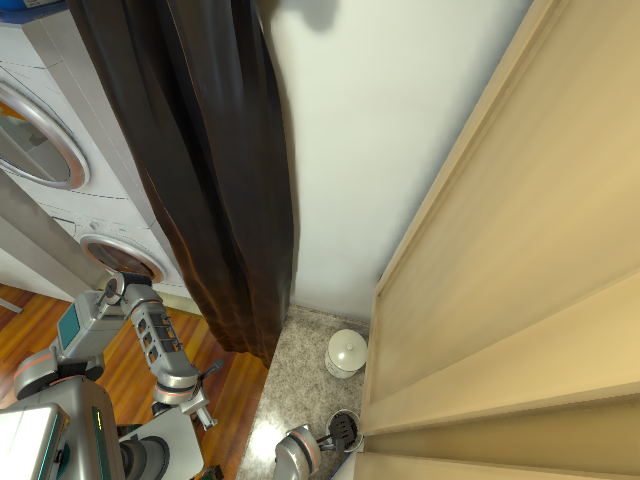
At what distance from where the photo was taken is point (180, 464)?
119.0cm

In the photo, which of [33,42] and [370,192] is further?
[33,42]

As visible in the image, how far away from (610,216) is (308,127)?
45.8 cm

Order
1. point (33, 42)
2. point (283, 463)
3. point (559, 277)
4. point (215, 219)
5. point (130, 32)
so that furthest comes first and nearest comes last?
1. point (33, 42)
2. point (215, 219)
3. point (283, 463)
4. point (130, 32)
5. point (559, 277)

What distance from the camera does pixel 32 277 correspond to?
5.929ft

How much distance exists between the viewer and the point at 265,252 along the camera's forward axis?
73.1cm

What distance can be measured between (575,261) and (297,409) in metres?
1.097

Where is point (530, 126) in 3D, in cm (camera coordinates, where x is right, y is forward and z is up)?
(21.8, 28.3, 11.8)

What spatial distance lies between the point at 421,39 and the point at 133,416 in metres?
2.341

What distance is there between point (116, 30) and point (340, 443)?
2.938 feet

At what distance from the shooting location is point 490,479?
207 millimetres

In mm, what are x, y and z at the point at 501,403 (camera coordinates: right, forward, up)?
(144, 216, -130)

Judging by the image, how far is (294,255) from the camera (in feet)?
2.933

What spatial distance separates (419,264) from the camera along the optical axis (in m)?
0.534

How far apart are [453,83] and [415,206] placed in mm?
262

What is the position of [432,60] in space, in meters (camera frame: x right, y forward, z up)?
(0.166, 0.402, 0.265)

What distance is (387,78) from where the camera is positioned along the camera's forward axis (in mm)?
433

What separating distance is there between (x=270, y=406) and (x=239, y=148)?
0.979 metres

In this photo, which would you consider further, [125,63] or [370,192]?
[370,192]

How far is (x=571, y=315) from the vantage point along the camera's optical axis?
172 millimetres

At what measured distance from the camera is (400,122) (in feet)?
1.583

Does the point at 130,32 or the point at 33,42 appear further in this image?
the point at 33,42

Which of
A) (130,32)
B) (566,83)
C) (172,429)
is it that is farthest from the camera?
(172,429)
